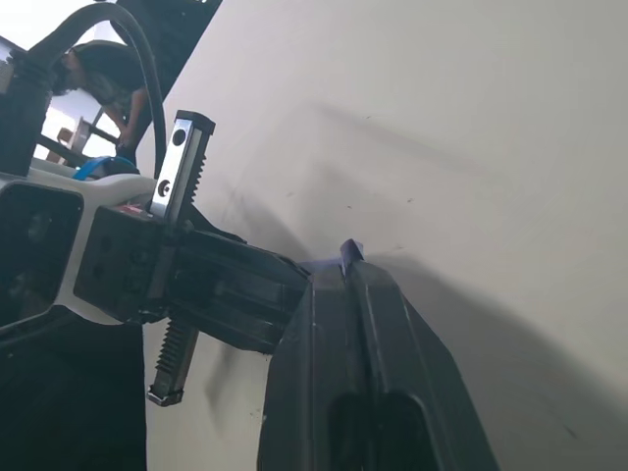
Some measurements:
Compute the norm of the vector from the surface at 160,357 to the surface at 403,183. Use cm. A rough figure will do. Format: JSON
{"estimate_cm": 13}

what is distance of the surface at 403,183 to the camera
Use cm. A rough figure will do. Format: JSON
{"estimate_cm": 14}

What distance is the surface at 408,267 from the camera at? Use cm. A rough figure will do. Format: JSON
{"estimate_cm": 13}

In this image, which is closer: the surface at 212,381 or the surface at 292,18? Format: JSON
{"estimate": "surface at 212,381"}

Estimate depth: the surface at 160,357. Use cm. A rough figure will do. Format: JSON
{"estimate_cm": 17}

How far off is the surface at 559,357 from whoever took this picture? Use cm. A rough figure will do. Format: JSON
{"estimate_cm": 8}

